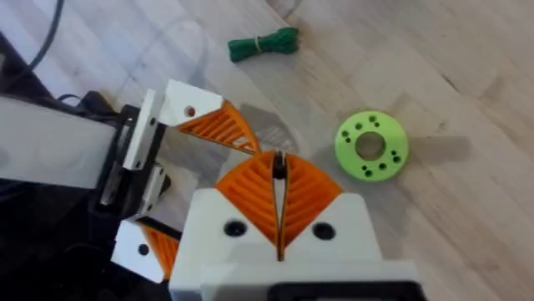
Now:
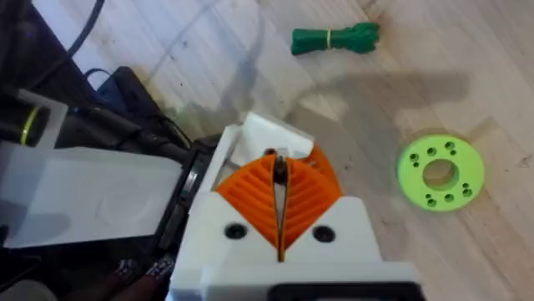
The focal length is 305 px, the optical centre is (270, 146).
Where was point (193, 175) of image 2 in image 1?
[125, 131]
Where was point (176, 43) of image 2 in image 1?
[136, 66]
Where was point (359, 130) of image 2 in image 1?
[297, 120]
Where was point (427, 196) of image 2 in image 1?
[363, 168]
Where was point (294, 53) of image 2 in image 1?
[233, 60]
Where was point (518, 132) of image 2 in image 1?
[429, 101]
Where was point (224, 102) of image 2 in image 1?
hidden
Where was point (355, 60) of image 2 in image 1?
[284, 60]
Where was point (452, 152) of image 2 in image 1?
[376, 124]
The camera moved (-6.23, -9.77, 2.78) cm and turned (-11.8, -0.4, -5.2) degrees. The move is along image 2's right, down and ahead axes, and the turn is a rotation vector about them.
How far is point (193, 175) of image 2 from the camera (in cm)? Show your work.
Match in image 1: (125, 131)
Lens distortion: small
Without the rotation = (125, 131) rotated by (11.8, 0.4, 5.2) degrees = (127, 53)
Shift in y = 53 - 175 = -122 px
Pixels from centre = 53 - 146 = -93 px
Depth = (focal length × move down - pixels from centre × move ahead) / shift = (305 × (-9.77) - (-93) × 2.78) / (-122) = (-2979.85 - (-258.54)) / (-122) = -2721.31 / (-122) = 22.3 cm
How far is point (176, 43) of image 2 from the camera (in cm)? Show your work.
Match in image 1: (136, 66)
Lens distortion: small
Without the rotation = (136, 66) rotated by (11.8, 0.4, 5.2) degrees = (139, -19)
Shift in y = -19 - 43 = -62 px
Pixels from centre = -19 - 146 = -165 px
Depth = (focal length × move down - pixels from centre × move ahead) / shift = (305 × (-9.77) - (-165) × 2.78) / (-62) = (-2979.85 - (-458.7)) / (-62) = -2521.15 / (-62) = 40.7 cm
